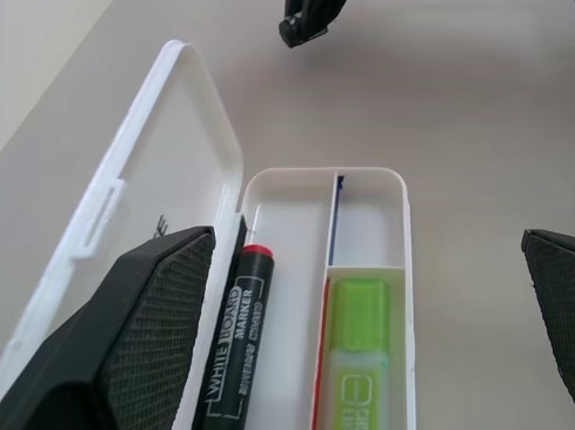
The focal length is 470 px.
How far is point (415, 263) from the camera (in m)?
0.22
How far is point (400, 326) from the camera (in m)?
0.20
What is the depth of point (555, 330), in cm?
9.0
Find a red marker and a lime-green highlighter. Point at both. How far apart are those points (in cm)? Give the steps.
Red marker: pixel (229, 381), depth ~ 17.5 cm
Lime-green highlighter: pixel (359, 381), depth ~ 17.6 cm
Difference in the image plane ~ 4.9 cm
Depth difference = 17.6 - 17.5 = 0.1 cm
Straight-line distance = sqrt(difference in the image plane**2 + depth difference**2) = sqrt(4.9**2 + 0.1**2) = 4.9 cm
